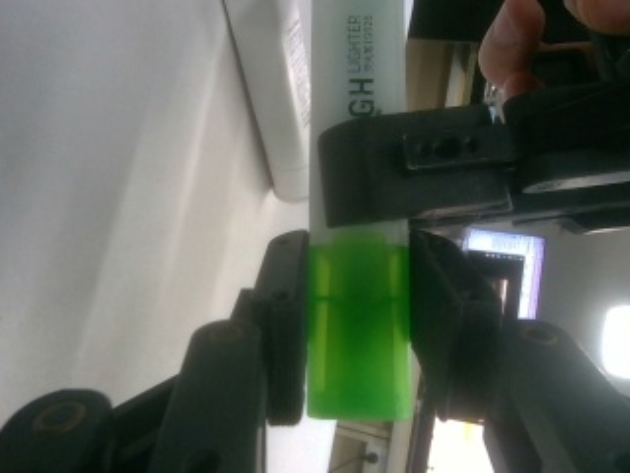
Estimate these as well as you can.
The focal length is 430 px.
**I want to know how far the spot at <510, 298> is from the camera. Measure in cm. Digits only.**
160.1

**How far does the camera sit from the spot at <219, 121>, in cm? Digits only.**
15.2

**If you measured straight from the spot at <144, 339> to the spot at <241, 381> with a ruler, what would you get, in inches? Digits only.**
3.4

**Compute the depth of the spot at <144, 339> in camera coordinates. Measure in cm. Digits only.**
12.9

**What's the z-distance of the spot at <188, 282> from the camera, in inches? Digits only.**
5.8

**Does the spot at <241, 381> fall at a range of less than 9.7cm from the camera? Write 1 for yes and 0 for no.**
1

